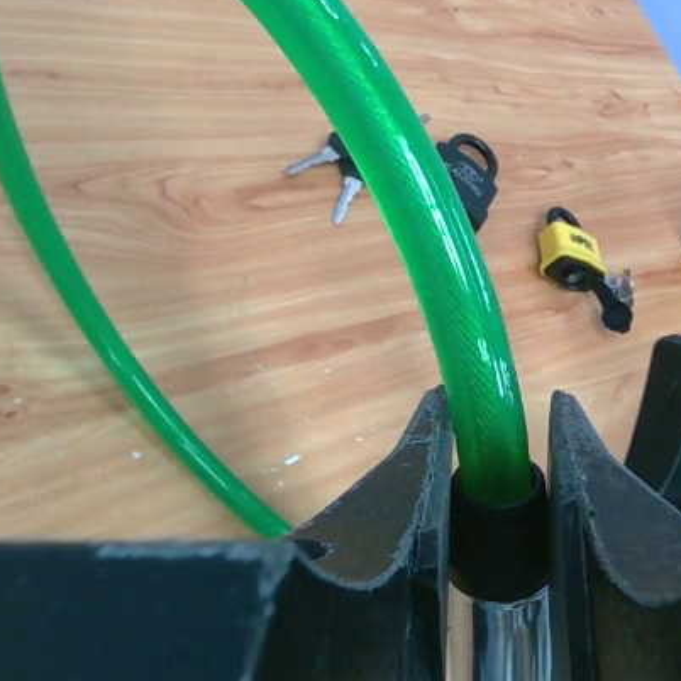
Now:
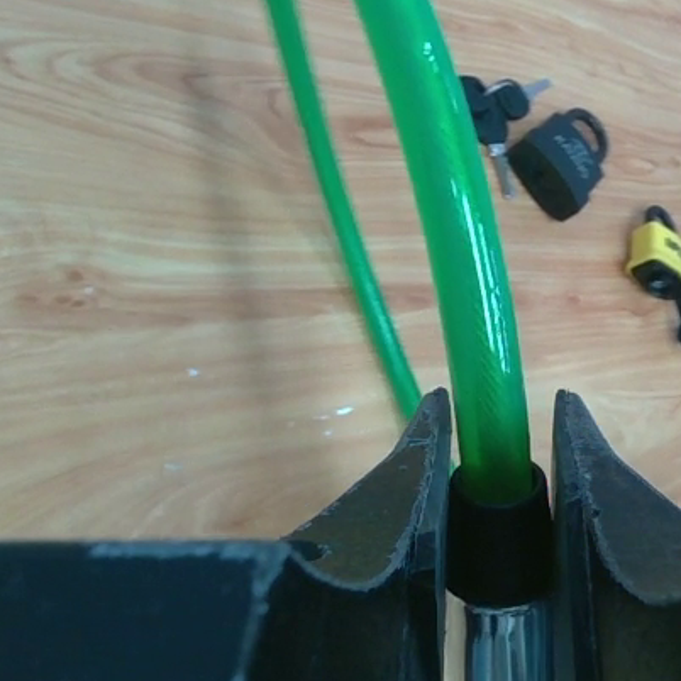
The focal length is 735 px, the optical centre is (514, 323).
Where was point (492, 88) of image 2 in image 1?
hidden
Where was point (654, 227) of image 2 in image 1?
[558, 227]
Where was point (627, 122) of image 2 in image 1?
[512, 137]
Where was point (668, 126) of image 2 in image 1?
[553, 132]
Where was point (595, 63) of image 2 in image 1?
[469, 90]
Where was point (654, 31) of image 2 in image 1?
[520, 48]
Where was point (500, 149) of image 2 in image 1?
hidden
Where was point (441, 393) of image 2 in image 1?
on the gripper
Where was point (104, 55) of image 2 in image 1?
out of view
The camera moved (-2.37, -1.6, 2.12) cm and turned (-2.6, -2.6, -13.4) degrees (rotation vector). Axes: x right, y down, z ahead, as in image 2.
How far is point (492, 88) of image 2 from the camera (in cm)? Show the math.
Same point in image 1: hidden, so can't triangulate
Estimated depth ≈ 44.8 cm
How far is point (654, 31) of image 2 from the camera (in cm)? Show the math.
Same point in image 1: (520, 48)
Lens distortion: small
Without the rotation = (520, 48) rotated by (2.6, 2.6, 13.4) degrees = (622, 22)
Shift in x = 622 - 654 = -32 px
Pixels from centre = 622 - 514 = 108 px
Depth = (focal length * move right - pixels from centre * move ahead) / shift = (735 * (-2.37) - 108 * 2.12) / (-32) = (-1741.95 - 228.96) / (-32) = -1970.91 / (-32) = 61.6 cm
